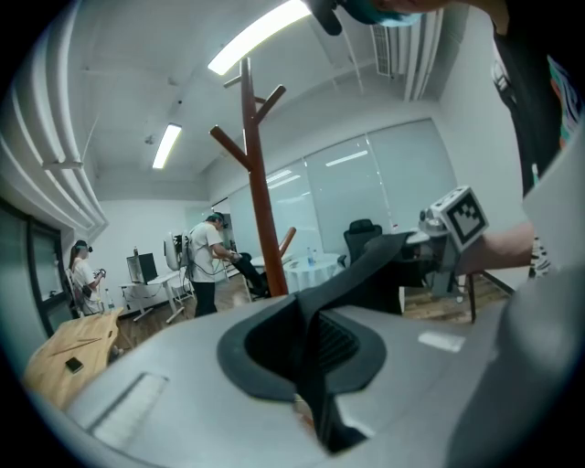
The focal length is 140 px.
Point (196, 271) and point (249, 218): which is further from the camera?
Point (249, 218)
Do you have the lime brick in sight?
No
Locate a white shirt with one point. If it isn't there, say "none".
(202, 260)
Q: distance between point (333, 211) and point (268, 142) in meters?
2.05 meters
